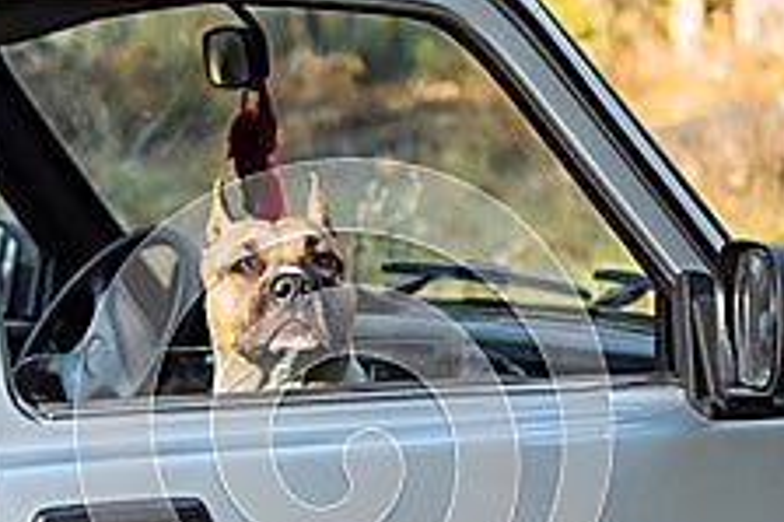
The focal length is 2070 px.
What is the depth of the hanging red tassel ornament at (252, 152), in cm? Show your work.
Edge pixels: (250, 91), (261, 219)
True span: about 21.5 cm
Apparent span = sqrt((261 - 250)^2 + (219 - 91)^2) = 128 px
Distance from the camera = focal length * true span / apparent span = 2070 * 21.5 / 128 = 347.7 cm
